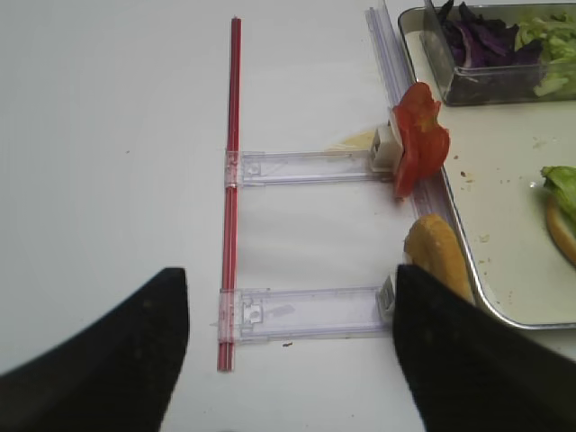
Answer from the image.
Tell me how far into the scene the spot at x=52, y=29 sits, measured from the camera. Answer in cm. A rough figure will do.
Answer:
Around 52 cm
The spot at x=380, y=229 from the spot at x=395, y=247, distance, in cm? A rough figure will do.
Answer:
Around 2 cm
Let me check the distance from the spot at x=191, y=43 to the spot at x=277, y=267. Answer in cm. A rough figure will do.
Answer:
Around 30 cm
